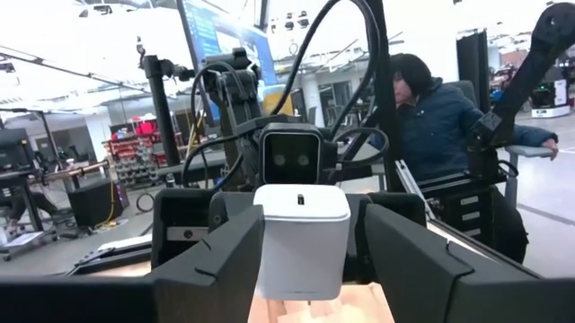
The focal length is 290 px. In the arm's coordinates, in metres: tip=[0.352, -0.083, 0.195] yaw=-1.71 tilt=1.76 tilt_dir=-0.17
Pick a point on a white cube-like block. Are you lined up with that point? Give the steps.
White cube-like block: pixel (306, 209)
Where the gripper would land if lowered vertically: (320, 235)
Error right in the picture ≈ -0.004 m
Error up in the picture ≈ -0.004 m
Picture right, in the arm's axes = (cos(yaw), sin(yaw)) = (cos(-1.71), sin(-1.71)) = (-0.139, -0.990)
Picture up, in the arm's axes = (-sin(yaw), cos(yaw)) = (0.990, -0.139)
Move = error right * picture right + error up * picture up = -0.004 * (-0.139, -0.990) + (-0.004) * (0.990, -0.139) = (-0.003, 0.005) m
New position = tip + move = (0.352, -0.083) + (-0.003, 0.005) = (0.349, -0.078) m
Distance to move = sqrt((-0.003)^2 + 0.005^2) = 0.006 m
Lined up (within 0.02 m)? 0.006 < 0.02, so yes
